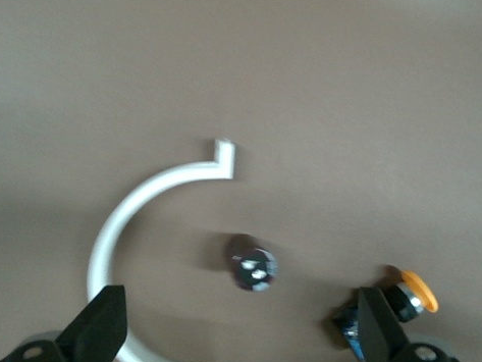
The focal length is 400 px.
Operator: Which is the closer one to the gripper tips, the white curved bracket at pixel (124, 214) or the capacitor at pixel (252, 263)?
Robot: Between the white curved bracket at pixel (124, 214) and the capacitor at pixel (252, 263), the end effector is closest to the capacitor.
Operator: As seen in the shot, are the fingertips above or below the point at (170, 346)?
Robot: The fingertips appear above the point at (170, 346) in the shot.
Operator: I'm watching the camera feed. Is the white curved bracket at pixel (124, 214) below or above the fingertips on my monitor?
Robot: The white curved bracket at pixel (124, 214) appears above the fingertips in the photo.
